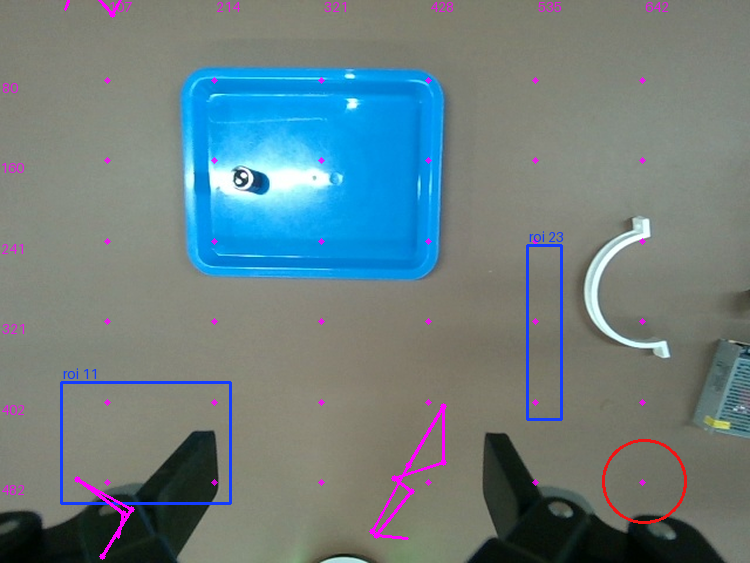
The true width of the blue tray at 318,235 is 33.2 centimetres.
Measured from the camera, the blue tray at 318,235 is 62.4 centimetres away.
